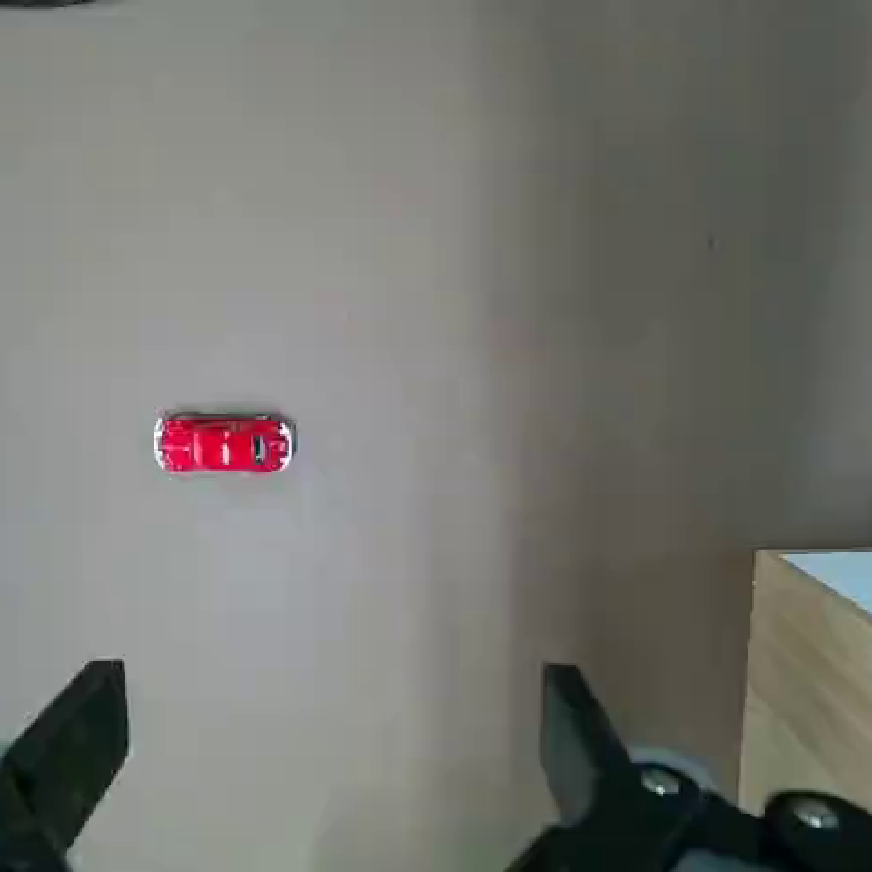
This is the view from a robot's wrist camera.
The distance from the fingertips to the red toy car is 44 centimetres.
